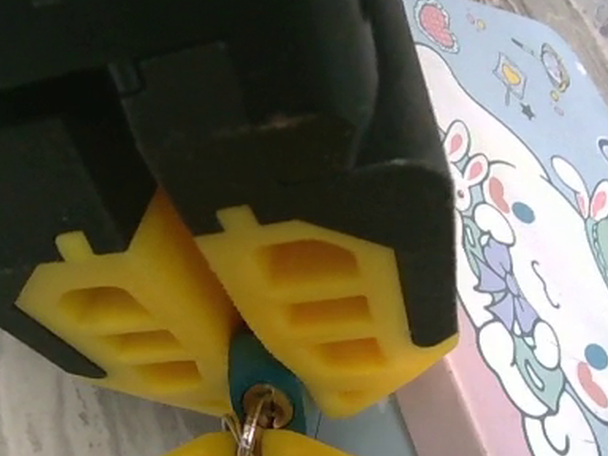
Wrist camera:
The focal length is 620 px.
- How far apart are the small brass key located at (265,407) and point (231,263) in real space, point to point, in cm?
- Straight line: 3.3 centimeters.
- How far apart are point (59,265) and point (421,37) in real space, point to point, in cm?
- Straight line: 12.4 centimeters.
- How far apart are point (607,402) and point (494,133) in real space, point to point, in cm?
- Straight line: 6.7 centimeters.
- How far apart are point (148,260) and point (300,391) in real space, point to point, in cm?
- Straight line: 3.6 centimeters.
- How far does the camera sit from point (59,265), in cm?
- Roughly 6.5 centimeters from the viewpoint.
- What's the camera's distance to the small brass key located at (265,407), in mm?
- About 89 millimeters.
